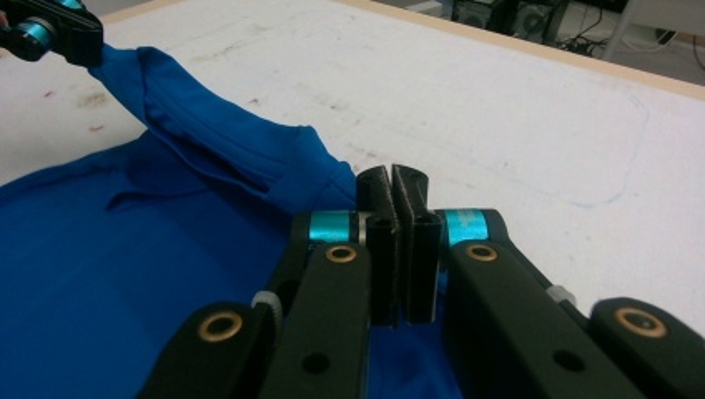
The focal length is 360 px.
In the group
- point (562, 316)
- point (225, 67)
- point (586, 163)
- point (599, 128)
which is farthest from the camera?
point (225, 67)

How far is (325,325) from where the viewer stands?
0.054 metres

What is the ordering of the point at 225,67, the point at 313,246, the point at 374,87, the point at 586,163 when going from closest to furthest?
the point at 313,246, the point at 586,163, the point at 374,87, the point at 225,67

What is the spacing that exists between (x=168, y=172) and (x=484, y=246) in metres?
0.253

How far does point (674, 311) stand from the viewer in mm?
189

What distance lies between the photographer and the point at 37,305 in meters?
0.196

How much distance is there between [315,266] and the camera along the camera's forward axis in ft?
0.225

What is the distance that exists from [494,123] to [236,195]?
0.216 metres

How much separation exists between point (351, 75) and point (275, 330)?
338 millimetres

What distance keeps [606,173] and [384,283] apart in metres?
0.253

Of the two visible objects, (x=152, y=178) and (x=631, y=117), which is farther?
(x=631, y=117)

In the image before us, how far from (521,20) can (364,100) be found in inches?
60.53

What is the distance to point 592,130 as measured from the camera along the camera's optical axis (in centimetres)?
29.6

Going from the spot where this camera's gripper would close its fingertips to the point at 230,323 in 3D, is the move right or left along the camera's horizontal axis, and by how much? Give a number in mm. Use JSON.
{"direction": "left", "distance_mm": 29}

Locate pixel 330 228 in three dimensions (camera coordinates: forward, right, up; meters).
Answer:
(0.089, -0.005, -0.007)

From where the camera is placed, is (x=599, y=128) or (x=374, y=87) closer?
(x=599, y=128)

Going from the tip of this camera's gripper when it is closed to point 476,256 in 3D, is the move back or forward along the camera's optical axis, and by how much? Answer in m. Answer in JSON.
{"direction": "back", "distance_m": 0.041}

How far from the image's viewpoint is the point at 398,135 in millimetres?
297

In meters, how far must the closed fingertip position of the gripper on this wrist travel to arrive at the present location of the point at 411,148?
0.182

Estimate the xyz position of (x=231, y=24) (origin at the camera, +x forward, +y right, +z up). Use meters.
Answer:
(0.471, -0.157, 0.229)

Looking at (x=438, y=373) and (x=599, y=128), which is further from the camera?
(x=599, y=128)

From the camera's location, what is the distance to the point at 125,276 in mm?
208

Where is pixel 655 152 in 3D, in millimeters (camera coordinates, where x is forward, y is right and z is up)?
(277, 234, 36)

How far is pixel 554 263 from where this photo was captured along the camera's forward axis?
210 millimetres

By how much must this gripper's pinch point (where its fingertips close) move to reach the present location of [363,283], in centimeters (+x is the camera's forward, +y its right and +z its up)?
(-4.9, -0.7, -0.8)

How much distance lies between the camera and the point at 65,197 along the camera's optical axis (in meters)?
0.252

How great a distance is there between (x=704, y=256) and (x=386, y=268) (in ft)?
0.773
